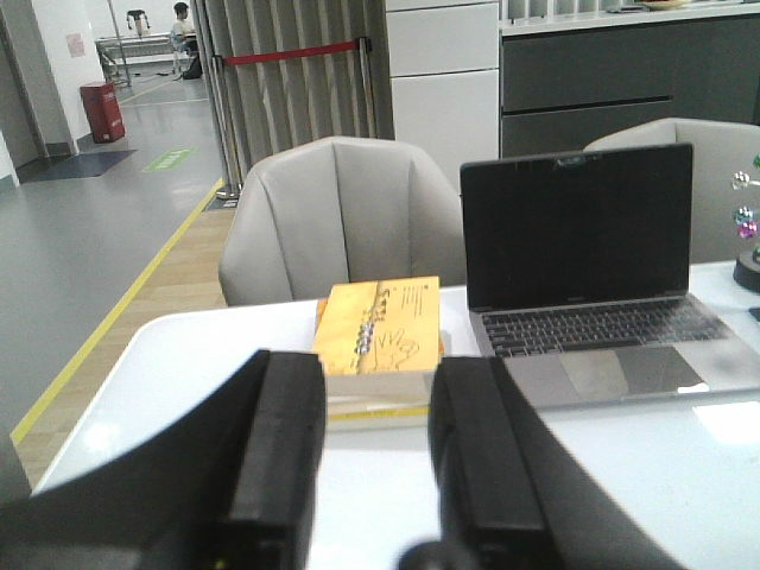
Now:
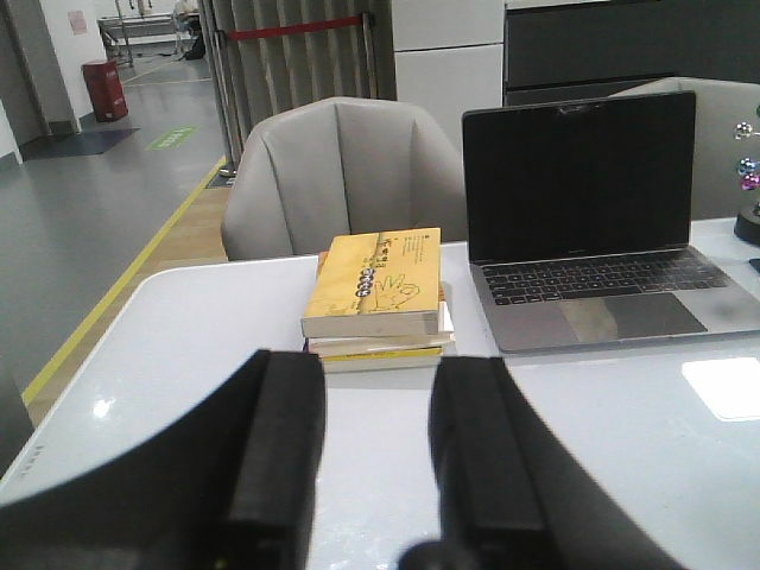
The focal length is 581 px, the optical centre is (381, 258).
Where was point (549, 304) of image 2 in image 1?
[549, 357]
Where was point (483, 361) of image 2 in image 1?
on the gripper
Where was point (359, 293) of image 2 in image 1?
[358, 350]
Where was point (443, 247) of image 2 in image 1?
[442, 294]
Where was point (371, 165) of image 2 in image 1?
[369, 204]
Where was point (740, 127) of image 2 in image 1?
[737, 177]
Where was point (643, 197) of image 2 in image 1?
[641, 246]
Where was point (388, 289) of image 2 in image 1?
[388, 345]
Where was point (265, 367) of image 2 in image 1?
on the gripper
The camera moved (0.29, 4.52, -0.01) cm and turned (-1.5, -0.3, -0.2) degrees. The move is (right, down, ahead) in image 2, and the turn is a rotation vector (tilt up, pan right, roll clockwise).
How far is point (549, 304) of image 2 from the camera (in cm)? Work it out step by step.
Same point in image 1: (549, 357)
Lens distortion: small
With the camera's turn undone = (549, 357) rotated by (1.5, 0.3, 0.2) degrees = (551, 342)
Parallax in y = 342 - 304 = 38 px
Pixels from centre = 342 - 258 = 84 px
Depth = (focal length * move down - pixels from centre * move ahead) / parallax = (581 * 4.52 - 84 * (-0.01)) / 38 = (2626.12 - (-0.84)) / 38 = 2626.96 / 38 = 69.1 cm
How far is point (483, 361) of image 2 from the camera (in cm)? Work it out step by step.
Same point in image 1: it moves with the camera, so can't triangulate
Depth ~ 11.1 cm
